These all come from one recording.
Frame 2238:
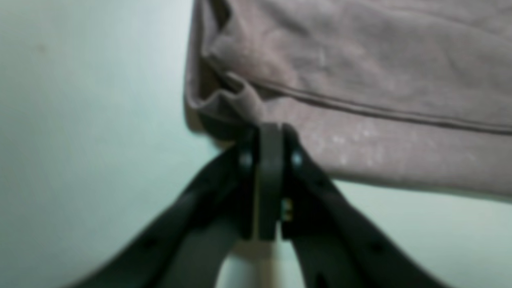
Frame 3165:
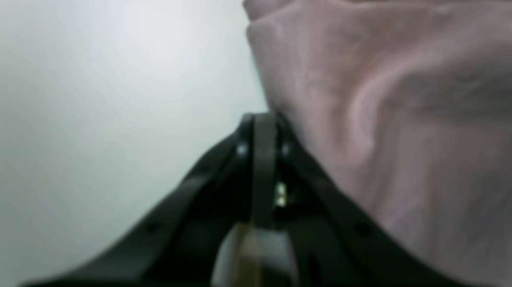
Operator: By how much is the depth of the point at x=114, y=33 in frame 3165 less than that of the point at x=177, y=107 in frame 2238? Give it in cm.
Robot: 2.1 cm
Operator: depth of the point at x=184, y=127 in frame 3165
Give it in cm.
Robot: 10.2 cm
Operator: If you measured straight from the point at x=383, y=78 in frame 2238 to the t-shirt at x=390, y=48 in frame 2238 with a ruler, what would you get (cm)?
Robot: 1.5 cm
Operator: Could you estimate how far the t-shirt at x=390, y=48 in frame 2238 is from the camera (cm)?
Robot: 13.9 cm
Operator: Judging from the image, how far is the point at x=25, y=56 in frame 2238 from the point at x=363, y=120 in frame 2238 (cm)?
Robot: 14.5 cm
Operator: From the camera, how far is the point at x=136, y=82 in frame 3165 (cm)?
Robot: 9.9 cm
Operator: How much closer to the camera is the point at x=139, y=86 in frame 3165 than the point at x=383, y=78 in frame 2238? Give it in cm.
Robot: 4.0 cm
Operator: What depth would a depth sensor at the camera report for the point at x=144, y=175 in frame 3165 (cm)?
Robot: 10.3 cm
